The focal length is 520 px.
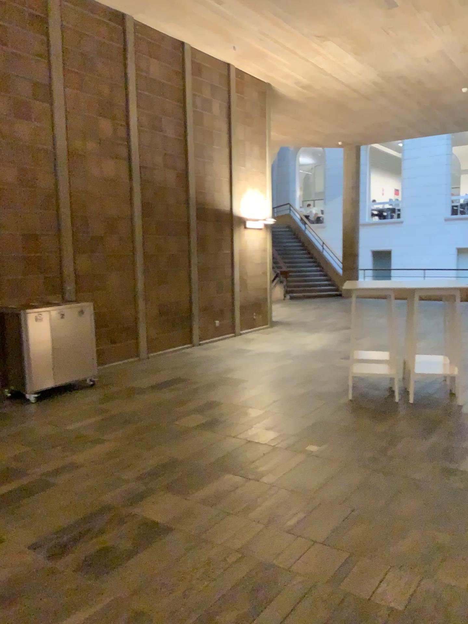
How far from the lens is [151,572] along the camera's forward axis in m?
2.55

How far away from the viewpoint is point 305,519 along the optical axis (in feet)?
9.91

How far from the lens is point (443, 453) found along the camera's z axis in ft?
12.8

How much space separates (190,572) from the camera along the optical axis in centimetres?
255

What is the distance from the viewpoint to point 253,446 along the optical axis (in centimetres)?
415

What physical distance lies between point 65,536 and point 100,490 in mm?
554

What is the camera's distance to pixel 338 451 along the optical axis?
4.00m

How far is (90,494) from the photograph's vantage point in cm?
338

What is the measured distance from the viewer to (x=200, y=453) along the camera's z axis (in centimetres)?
403

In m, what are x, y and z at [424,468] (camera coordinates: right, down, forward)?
(1.33, 1.11, 3.66)

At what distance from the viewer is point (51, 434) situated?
4.50 m

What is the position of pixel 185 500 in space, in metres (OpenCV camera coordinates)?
(-0.31, 1.20, 3.29)

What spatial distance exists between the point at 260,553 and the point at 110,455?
5.63ft

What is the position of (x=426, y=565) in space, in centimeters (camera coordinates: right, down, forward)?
(94, 125, 256)

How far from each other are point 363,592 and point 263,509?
34.5 inches
